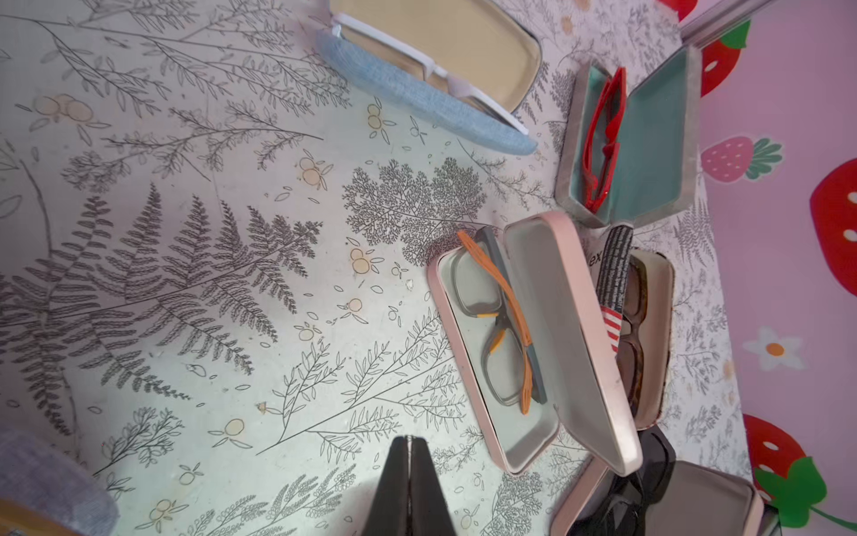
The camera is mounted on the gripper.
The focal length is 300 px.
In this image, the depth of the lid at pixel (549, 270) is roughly 188 mm.
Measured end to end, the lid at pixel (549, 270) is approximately 164 mm.
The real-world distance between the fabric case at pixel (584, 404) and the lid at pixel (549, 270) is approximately 90 mm.
